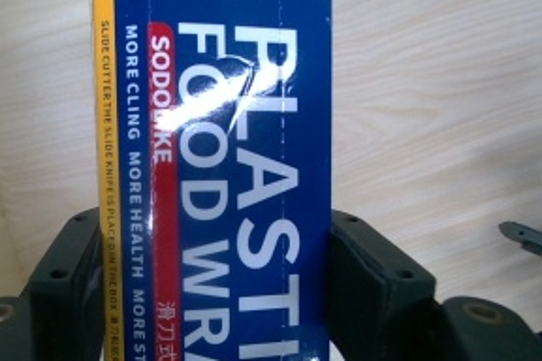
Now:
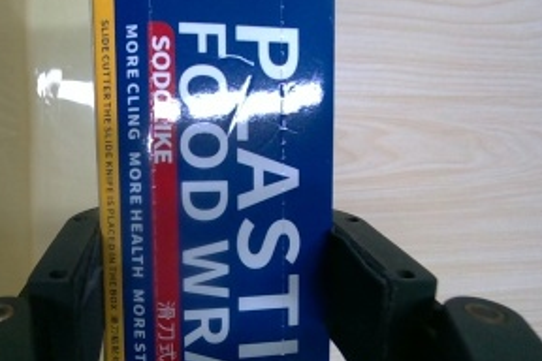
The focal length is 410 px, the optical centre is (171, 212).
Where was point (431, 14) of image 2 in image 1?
hidden
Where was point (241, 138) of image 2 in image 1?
moved
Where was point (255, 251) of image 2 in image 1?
moved
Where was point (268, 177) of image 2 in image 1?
moved
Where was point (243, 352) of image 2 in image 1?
moved
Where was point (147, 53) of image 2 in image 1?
moved
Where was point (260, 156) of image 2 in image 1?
moved
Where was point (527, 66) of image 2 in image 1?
[347, 40]
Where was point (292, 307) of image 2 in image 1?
moved
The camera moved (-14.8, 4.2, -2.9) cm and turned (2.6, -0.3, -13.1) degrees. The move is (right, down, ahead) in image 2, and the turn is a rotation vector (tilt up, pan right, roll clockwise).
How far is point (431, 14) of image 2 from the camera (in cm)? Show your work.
Match in image 1: hidden, so can't triangulate
Depth by eye ≈ 34.3 cm
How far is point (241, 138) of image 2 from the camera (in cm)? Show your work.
Match in image 1: it moved, so can't triangulate
Depth by eye ≈ 8.7 cm
